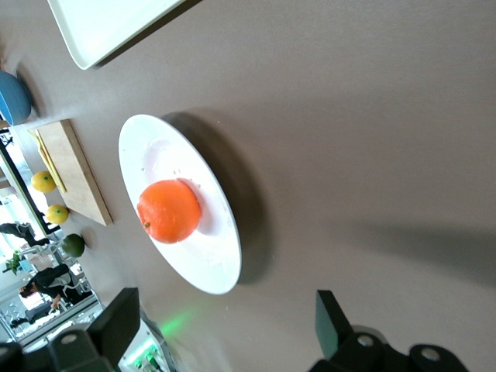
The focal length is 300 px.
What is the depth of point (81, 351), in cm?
9.9
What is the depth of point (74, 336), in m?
0.106
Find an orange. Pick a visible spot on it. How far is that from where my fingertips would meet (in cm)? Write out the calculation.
Where the fingertips would meet: at (230, 296), depth ≈ 16.4 cm
Orange: at (169, 211), depth ≈ 31.8 cm
Ahead = object depth - fingertip depth = 31.8 - 16.4 = 15.4 cm
Right of the fingertips ≈ -7.5 cm
Down from the fingertips ≈ -3.4 cm
Total distance = √(ahead² + right² + down²) = √(15.4² + (-7.5)² + (-3.4)²) = 17.5 cm
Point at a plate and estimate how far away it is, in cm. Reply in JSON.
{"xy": [151, 151], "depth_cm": 35.7}
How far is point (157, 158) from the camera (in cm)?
36.1
